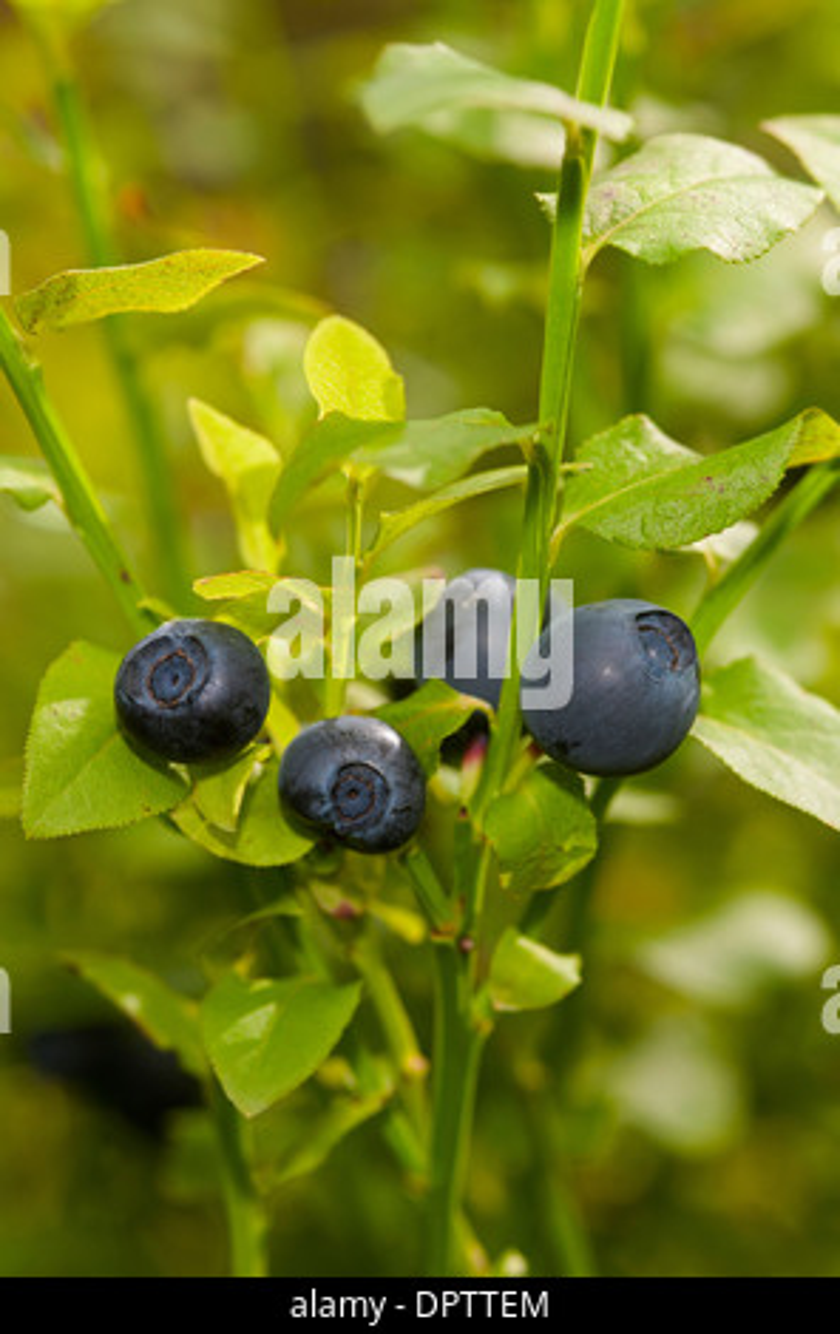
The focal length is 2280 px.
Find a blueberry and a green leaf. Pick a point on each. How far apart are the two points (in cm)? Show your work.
Blueberry: pixel (620, 691), depth ≈ 10.3 cm
Green leaf: pixel (475, 103), depth ≈ 9.2 cm
Offset across the image ≈ 2.5 cm
Depth offset = 10.3 - 9.2 = 1.1 cm
Distance = √(offset across the image² + depth offset²) = √(2.5² + 1.1²) = 2.7 cm
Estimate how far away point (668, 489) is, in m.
0.10
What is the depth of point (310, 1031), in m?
0.11
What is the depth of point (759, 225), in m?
0.10
